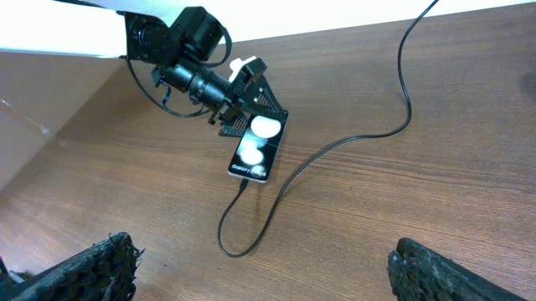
Query: Relative to my fingertips, how far to the side is the phone? Measure in mm.
Result: 23 mm to the left
Query: What distance separates the phone from the camera? Measure in mm.
Result: around 483 mm
